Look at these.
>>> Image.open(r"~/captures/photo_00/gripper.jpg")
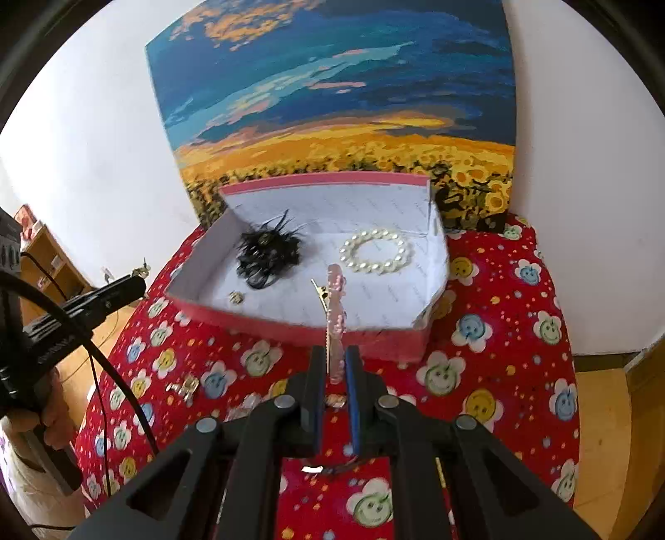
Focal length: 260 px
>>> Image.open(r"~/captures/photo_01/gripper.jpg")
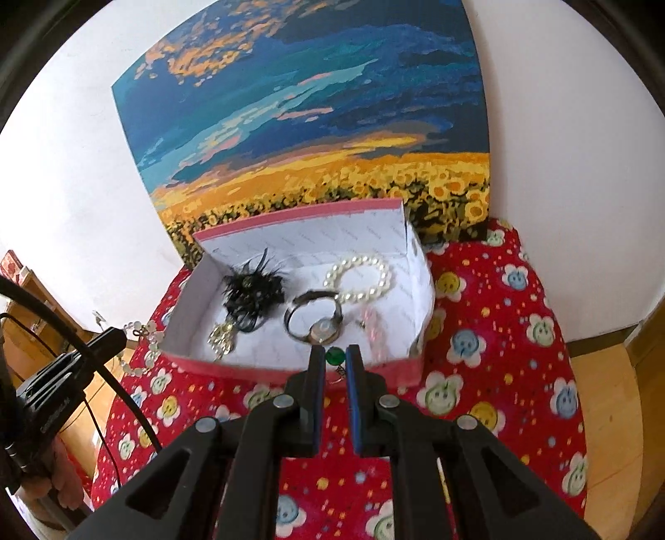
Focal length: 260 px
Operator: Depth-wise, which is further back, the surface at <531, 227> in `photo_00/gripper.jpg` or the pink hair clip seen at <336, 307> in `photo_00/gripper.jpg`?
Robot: Between the pink hair clip seen at <336, 307> in `photo_00/gripper.jpg` and the surface at <531, 227> in `photo_00/gripper.jpg`, the one that lies farther from the camera is the surface at <531, 227> in `photo_00/gripper.jpg`.
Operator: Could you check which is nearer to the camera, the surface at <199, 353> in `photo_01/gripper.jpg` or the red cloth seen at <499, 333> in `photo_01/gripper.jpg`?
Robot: Looking at the surface at <199, 353> in `photo_01/gripper.jpg` and the red cloth seen at <499, 333> in `photo_01/gripper.jpg`, what sits nearer the lens is the red cloth seen at <499, 333> in `photo_01/gripper.jpg`.
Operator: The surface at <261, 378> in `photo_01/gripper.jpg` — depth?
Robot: Seen from the camera, the surface at <261, 378> in `photo_01/gripper.jpg` lies at a depth of 8.6 inches.
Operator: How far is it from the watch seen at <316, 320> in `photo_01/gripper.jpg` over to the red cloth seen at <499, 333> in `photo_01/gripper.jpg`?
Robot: The distance from the watch seen at <316, 320> in `photo_01/gripper.jpg` to the red cloth seen at <499, 333> in `photo_01/gripper.jpg` is 7.4 inches.
